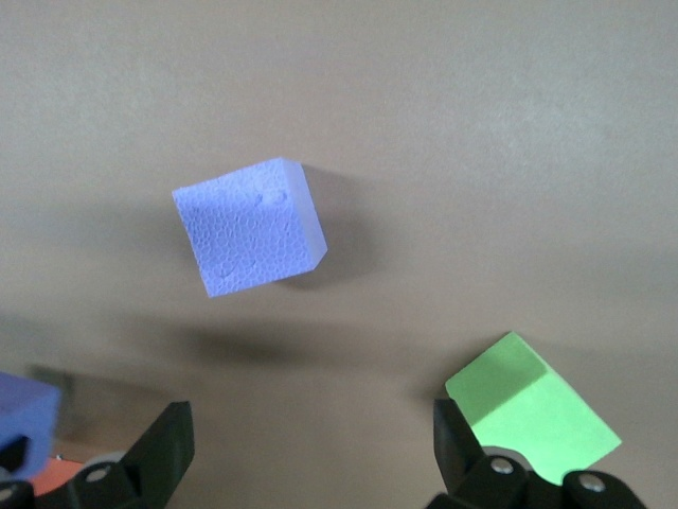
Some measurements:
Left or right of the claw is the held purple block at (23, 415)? left
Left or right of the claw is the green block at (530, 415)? right
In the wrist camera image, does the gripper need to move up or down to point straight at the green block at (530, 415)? down
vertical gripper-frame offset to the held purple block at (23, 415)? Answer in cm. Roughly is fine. down 4
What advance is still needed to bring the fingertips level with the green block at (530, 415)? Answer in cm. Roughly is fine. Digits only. 5
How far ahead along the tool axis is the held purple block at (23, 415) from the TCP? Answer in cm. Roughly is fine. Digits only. 6
